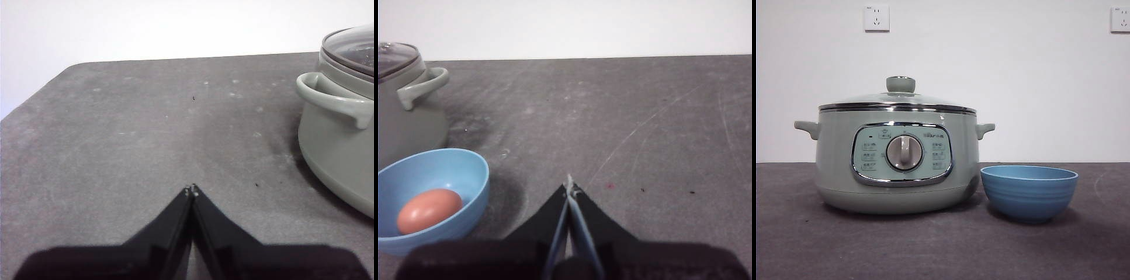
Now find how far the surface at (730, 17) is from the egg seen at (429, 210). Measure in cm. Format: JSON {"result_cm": 75.2}
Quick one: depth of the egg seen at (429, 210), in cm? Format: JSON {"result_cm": 24.5}
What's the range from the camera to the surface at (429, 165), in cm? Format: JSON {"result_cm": 29.4}
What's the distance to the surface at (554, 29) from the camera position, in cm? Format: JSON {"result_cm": 72.8}
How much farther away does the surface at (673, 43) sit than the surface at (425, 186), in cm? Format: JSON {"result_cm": 40.6}
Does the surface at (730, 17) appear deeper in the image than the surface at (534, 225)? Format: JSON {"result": true}
